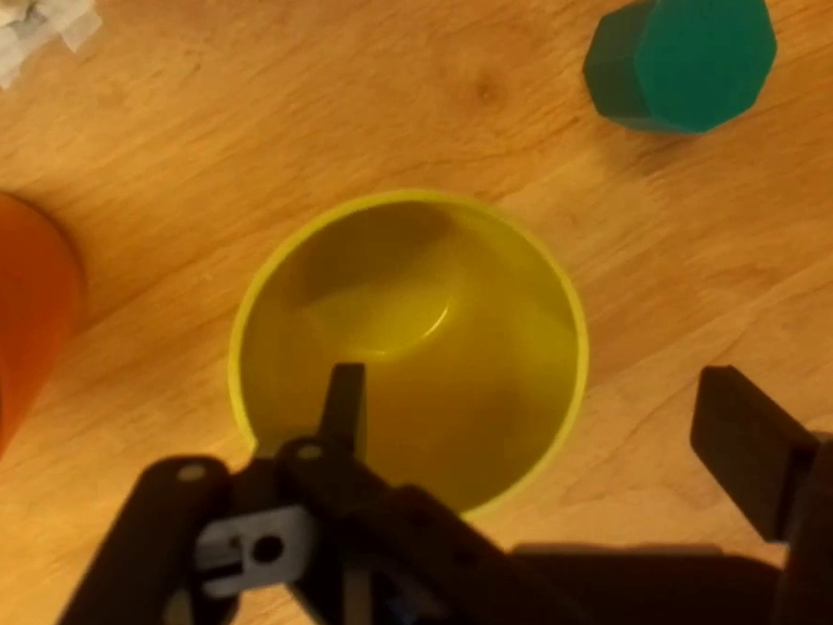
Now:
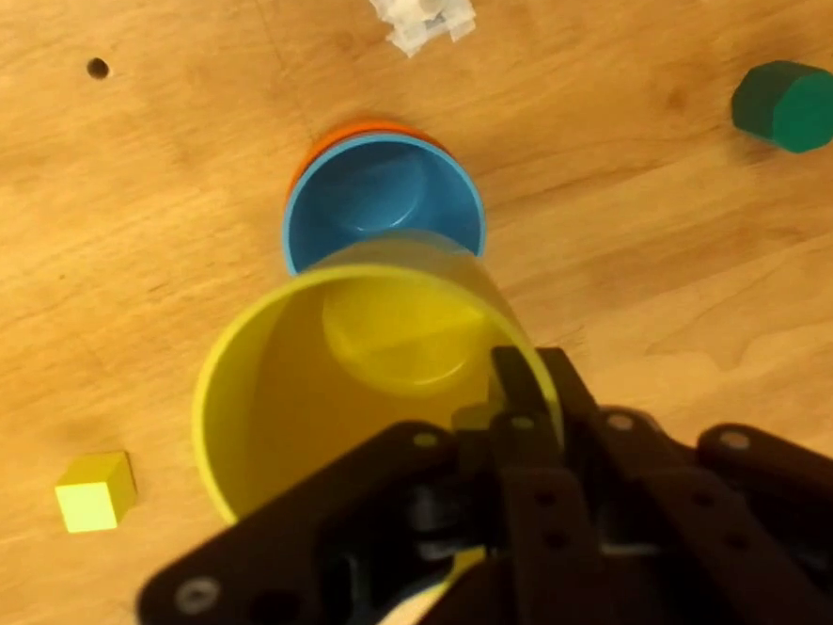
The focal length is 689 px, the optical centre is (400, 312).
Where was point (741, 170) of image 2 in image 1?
[635, 186]
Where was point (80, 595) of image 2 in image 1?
out of view
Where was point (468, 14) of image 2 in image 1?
[83, 2]
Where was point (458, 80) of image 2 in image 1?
[102, 114]
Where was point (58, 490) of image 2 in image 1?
out of view
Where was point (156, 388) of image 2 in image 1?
out of view
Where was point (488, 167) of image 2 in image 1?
[200, 247]
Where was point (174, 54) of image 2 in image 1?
out of view
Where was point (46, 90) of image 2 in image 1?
out of view
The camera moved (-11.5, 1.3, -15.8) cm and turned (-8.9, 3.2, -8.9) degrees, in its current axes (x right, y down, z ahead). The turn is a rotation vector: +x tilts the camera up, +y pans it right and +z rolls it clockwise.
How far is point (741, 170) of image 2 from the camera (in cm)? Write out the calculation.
Match in image 1: (635, 186)
Lens distortion: small
With the camera's turn undone = (635, 186) rotated by (8.9, -3.2, 8.9) degrees = (626, 112)
Shift in x = 626 - 741 = -115 px
Pixels from centre = 626 - 400 = 226 px
Depth = (focal length × move right - pixels from centre × move ahead) / shift = (689 × (-11.5) - 226 × (-15.8)) / (-115) = (-7923.5 - (-3570.8)) / (-115) = -4352.7 / (-115) = 37.8 cm
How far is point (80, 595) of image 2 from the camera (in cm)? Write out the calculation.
Match in image 1: out of view, so can't triangulate
Depth ≈ 46.8 cm
